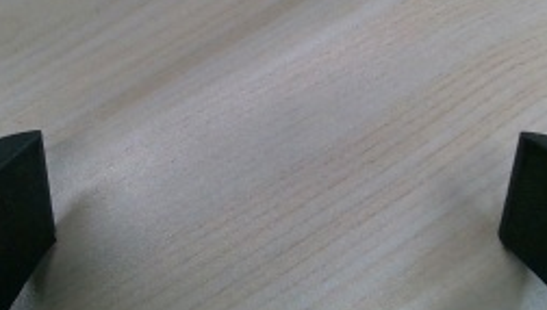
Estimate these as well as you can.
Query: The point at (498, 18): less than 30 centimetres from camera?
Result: yes
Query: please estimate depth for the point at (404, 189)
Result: 15.1 centimetres
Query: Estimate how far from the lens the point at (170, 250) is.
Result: 13.8 centimetres
